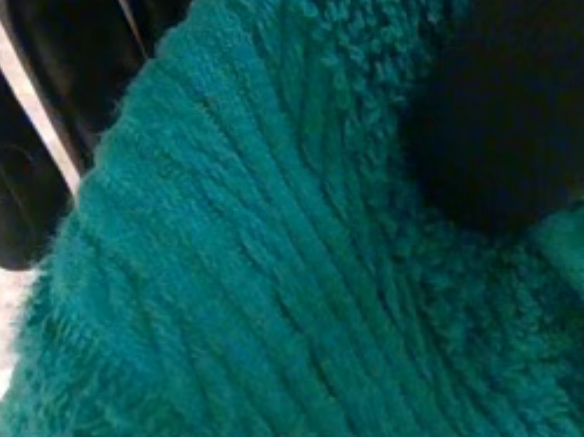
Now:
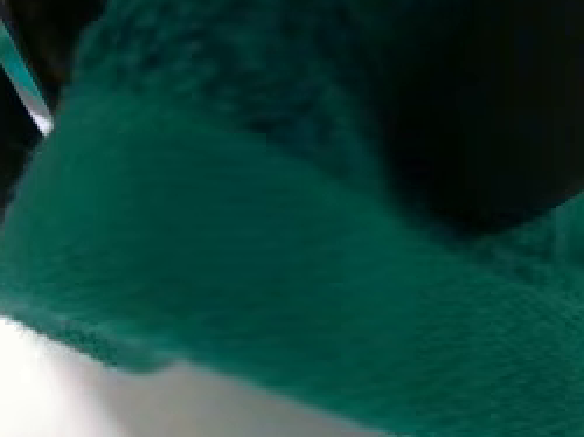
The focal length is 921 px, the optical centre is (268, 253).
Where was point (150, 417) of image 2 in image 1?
out of view
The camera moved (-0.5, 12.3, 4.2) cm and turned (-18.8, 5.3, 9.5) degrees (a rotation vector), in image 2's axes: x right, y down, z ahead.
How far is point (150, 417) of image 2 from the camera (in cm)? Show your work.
In image 1: out of view, so can't triangulate
Estimated depth ≈ 15.8 cm
